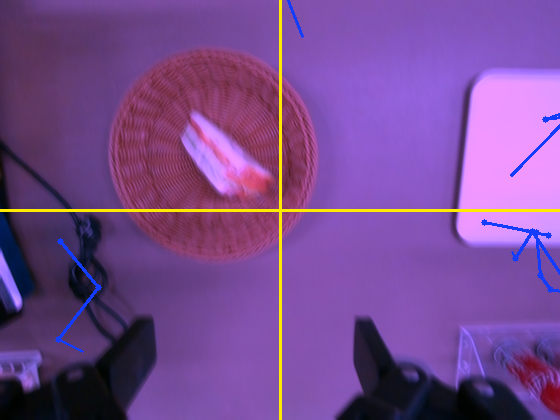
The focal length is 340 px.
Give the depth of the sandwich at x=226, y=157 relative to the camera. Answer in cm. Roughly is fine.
41
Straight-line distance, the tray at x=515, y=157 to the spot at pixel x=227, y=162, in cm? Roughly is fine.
45
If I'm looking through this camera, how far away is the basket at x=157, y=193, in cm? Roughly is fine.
52
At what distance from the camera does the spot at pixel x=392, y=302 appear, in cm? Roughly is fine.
57
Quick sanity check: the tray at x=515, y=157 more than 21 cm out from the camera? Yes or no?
Yes.
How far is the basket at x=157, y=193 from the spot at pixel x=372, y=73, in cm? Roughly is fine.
37
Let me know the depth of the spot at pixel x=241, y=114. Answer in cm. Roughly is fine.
50
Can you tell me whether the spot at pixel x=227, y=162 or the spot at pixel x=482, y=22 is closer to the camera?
spot at pixel x=227, y=162
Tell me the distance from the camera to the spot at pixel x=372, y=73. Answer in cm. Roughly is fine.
51
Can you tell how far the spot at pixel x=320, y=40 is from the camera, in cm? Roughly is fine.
50
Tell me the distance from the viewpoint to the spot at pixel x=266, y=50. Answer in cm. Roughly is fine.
50
